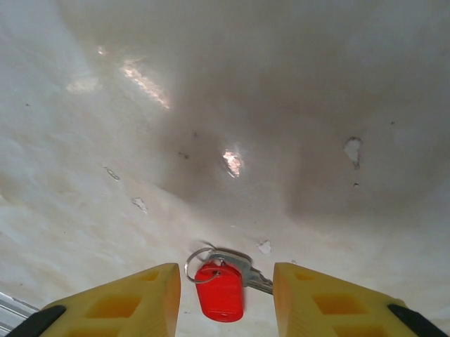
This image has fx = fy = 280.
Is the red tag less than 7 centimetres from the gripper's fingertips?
Yes.
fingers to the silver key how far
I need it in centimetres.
4.2 centimetres.
